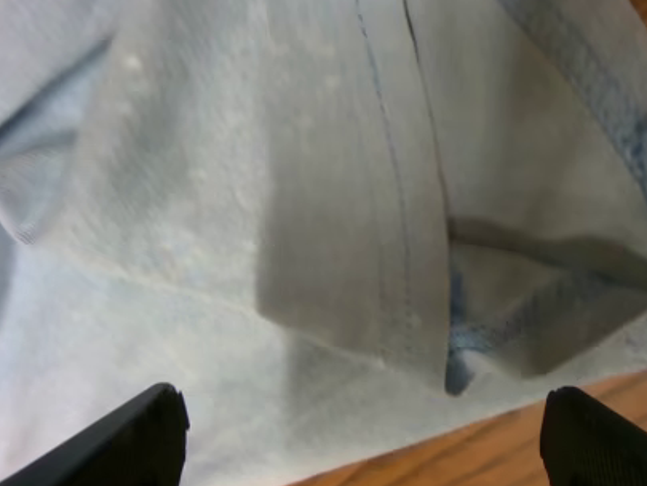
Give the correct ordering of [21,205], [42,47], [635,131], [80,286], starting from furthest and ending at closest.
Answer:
[80,286] → [21,205] → [42,47] → [635,131]

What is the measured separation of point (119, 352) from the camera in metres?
0.17

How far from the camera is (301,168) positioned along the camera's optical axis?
11.7cm

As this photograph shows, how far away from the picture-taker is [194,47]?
0.354 feet

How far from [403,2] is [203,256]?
78 millimetres

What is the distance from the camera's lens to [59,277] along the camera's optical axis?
0.16 metres

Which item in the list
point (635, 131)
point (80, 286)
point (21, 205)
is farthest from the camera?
point (80, 286)

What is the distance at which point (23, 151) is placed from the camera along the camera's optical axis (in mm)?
137

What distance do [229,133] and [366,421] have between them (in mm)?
91

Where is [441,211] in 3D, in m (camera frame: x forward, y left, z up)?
(0.112, -0.026, 0.007)

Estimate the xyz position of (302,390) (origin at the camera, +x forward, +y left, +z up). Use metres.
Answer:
(0.156, 0.006, -0.044)

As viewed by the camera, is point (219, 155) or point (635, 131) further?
point (219, 155)

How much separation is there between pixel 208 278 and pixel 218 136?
0.04 m

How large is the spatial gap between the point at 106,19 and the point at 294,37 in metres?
0.04

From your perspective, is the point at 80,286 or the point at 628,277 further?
the point at 80,286

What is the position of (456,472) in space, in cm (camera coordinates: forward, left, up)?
(15.9, -4.1, -7.0)

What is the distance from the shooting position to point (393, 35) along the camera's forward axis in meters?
0.10

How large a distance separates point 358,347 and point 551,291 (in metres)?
0.05

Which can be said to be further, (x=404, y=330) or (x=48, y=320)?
(x=48, y=320)

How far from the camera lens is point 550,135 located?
0.10 metres

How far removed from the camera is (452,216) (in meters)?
0.11

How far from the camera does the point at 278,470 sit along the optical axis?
177mm

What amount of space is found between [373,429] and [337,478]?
33 mm
